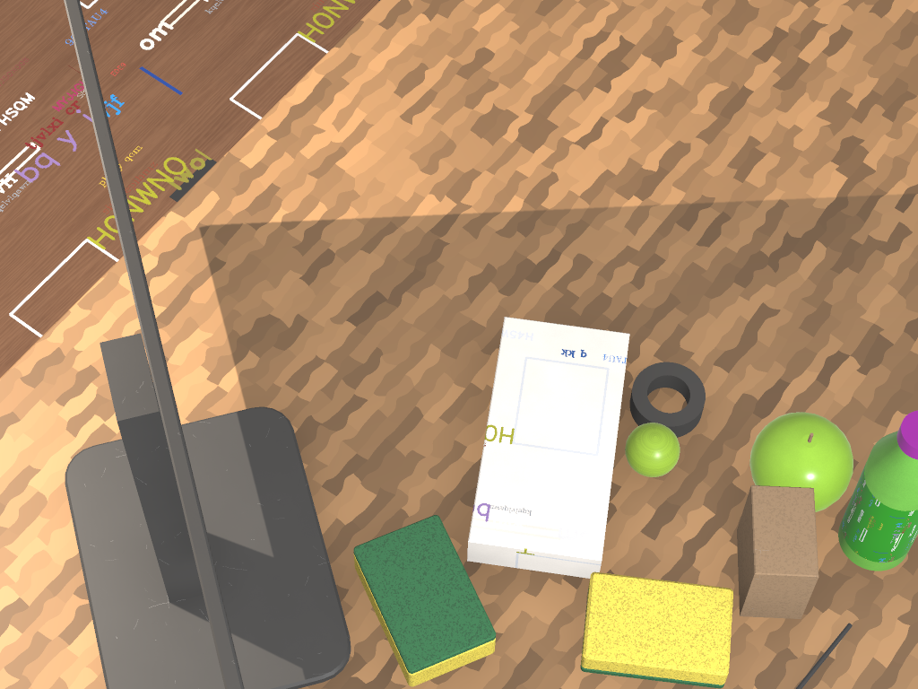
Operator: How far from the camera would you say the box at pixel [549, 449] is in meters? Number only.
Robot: 1.42
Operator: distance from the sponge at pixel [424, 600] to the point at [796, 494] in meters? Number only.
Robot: 0.27
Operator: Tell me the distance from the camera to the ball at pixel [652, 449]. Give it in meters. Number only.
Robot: 1.41
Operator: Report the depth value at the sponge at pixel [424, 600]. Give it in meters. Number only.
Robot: 1.36
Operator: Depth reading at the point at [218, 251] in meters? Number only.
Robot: 1.54
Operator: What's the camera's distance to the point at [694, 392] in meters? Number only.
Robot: 1.46
